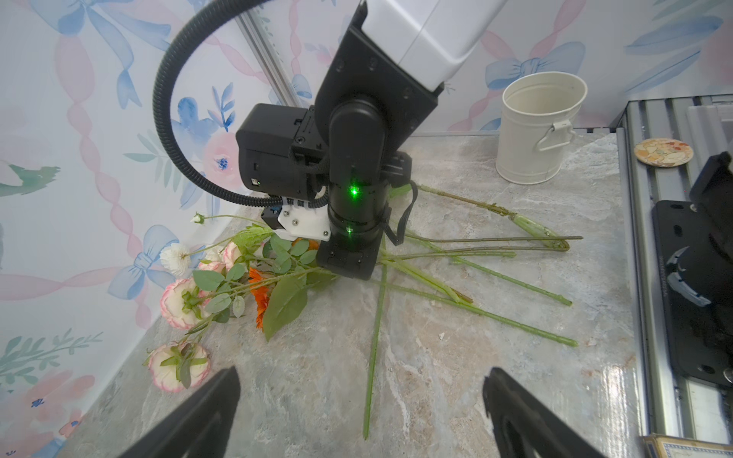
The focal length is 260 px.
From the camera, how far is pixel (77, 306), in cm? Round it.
The camera is 43 cm from pixel (77, 306).
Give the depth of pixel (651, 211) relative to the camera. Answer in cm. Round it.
Approximately 33 cm.
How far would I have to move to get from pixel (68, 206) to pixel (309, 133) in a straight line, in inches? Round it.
About 19 in, straight-line.
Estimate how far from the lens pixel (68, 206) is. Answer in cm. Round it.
It's 41 cm away.
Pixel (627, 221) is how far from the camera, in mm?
Its depth is about 330 mm.
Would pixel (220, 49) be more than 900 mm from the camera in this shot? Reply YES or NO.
NO
